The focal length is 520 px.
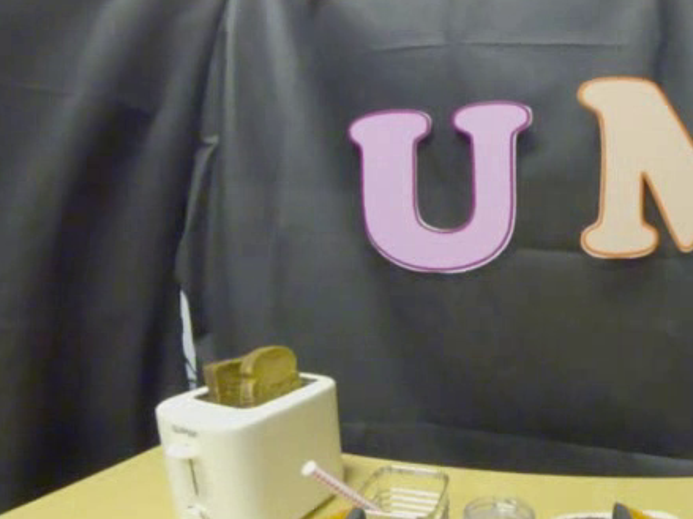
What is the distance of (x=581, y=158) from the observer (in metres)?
0.702

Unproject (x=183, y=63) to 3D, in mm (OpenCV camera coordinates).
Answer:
(-402, -507, 1073)

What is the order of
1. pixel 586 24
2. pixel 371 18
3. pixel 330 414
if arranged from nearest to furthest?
pixel 330 414 < pixel 586 24 < pixel 371 18

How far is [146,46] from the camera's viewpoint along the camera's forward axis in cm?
99.5

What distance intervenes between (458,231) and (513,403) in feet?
1.065

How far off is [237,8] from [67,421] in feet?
3.518

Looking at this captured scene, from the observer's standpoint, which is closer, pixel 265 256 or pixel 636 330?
pixel 636 330

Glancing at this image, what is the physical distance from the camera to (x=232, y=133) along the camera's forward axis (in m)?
1.055

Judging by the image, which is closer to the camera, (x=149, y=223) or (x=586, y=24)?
(x=586, y=24)

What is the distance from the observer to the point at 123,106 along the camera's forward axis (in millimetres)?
965

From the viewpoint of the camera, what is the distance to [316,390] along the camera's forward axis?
0.577 metres

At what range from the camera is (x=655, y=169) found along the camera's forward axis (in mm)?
646

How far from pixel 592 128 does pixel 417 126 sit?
0.967 ft

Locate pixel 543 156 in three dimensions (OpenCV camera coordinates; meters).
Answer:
(0.290, -0.186, 0.737)

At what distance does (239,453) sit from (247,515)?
76mm

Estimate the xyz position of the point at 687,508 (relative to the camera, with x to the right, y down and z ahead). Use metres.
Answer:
(0.347, 0.307, 0.402)

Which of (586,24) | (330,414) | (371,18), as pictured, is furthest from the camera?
(371,18)

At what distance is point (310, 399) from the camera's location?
0.556 meters

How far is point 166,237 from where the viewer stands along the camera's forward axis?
1.038 metres

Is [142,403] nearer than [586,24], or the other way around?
[586,24]

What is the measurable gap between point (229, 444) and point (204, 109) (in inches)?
35.40

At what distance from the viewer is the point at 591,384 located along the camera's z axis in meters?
0.680

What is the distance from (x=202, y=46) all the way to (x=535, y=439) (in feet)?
3.850
